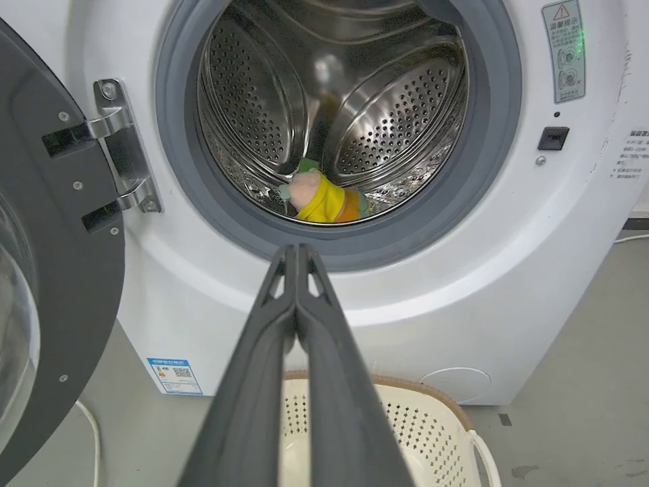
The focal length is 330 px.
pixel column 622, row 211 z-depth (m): 0.35
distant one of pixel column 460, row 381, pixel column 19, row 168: pixel column 460, row 381
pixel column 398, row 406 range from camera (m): 0.50
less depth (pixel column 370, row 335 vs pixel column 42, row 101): pixel column 42, row 101
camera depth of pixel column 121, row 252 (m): 0.34
